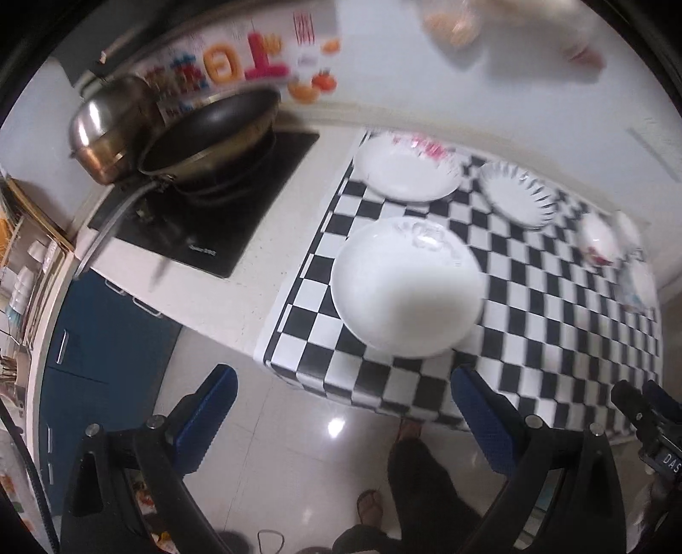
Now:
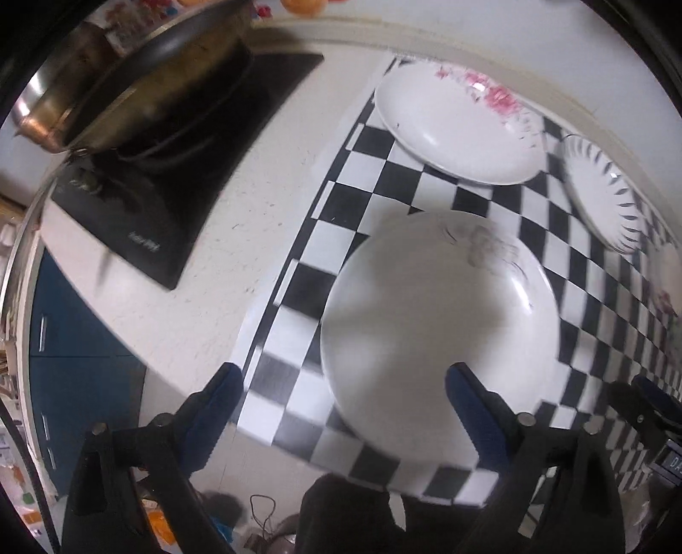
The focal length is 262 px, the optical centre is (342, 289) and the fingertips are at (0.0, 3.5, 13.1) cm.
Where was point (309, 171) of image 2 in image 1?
[316, 207]
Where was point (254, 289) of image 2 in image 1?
[286, 272]
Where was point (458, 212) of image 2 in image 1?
[405, 218]
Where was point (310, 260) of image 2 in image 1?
[320, 253]
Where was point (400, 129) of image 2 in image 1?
[370, 178]
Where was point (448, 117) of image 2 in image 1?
[399, 168]
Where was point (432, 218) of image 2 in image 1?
[387, 220]
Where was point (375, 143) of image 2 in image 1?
[355, 190]
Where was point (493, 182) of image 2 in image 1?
[426, 200]
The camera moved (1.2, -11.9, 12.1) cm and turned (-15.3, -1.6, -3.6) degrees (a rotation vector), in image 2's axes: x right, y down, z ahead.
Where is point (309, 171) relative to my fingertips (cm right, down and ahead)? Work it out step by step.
In image 1: (316, 207)
Lens distortion: small
Without the rotation = (316, 207) rotated by (15.3, 1.6, 3.6) degrees = (329, 120)
Disparity in y = 120 - 171 = -51 px
Pixels from centre = 120 - 289 = -169 px
Depth = (focal length * move down - pixels from centre * move ahead) / disparity = (262 * (-11.9) - (-169) * 12.1) / (-51) = (-3117.8 - (-2044.9)) / (-51) = -1072.9 / (-51) = 21.0 cm
Right of the camera: about -2.9 cm
Down from the camera: about -10.3 cm
From the fingertips = (right, down, depth) - fingertips = (-2.9, -10.3, 21.0) - (0.0, 3.5, 13.1) = (-2.9, -13.8, 7.9) cm
Between the fingers? no
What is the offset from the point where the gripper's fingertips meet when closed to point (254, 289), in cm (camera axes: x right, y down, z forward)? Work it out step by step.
In image 1: (286, 272)
Lens distortion: small
Without the rotation = (286, 272) rotated by (15.3, 1.6, 3.6) degrees = (294, 196)
Disparity in y = 196 - 289 = -93 px
Pixels from centre = 196 - 289 = -93 px
Depth = (focal length * move down - pixels from centre * move ahead) / disparity = (262 * (-11.9) - (-93) * 12.1) / (-93) = (-3117.8 - (-1125.3)) / (-93) = -1992.5 / (-93) = 21.4 cm
Right of the camera: about -7.4 cm
Down from the camera: about 0.0 cm
From the fingertips = (right, down, depth) - fingertips = (-7.4, 0.0, 21.4) - (0.0, 3.5, 13.1) = (-7.4, -3.5, 8.3) cm
Between the fingers? no
